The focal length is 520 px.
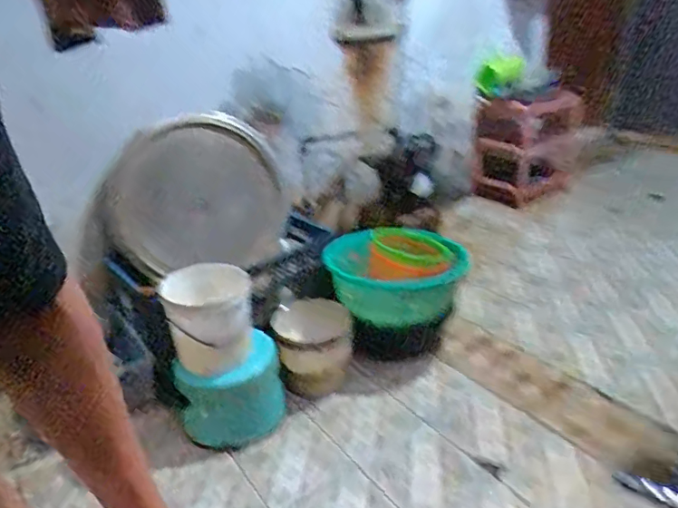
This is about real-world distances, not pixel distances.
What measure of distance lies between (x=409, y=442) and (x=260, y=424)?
1.131 ft

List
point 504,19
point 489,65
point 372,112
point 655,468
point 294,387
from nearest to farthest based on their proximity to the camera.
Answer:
point 655,468 < point 294,387 < point 504,19 < point 489,65 < point 372,112

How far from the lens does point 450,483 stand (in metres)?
1.064

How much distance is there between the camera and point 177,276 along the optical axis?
1440mm

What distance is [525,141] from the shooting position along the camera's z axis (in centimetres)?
226.3

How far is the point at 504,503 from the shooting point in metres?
1.003

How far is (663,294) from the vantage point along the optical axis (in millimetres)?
1679

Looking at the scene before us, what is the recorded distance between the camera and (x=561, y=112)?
206.4 centimetres

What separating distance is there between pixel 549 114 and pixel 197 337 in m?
1.664

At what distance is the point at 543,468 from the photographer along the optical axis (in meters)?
1.053

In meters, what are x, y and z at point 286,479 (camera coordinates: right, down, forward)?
(-0.110, 0.477, 1.100)

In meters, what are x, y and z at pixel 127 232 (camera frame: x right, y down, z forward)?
(-0.612, -0.062, 1.501)

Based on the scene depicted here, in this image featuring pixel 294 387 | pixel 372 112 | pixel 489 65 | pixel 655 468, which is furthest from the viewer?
pixel 372 112

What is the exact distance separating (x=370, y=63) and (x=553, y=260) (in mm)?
1041

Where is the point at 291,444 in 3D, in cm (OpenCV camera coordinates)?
(-10.8, 43.3, 117.9)

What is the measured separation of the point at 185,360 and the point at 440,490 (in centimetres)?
60.7

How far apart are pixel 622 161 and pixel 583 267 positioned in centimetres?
82.2

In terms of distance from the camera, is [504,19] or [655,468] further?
[504,19]

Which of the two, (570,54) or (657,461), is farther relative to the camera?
(570,54)

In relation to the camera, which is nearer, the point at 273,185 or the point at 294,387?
the point at 294,387

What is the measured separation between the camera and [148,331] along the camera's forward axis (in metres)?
1.222

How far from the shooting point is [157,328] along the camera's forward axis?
1218mm

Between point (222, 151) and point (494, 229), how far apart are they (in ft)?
4.057
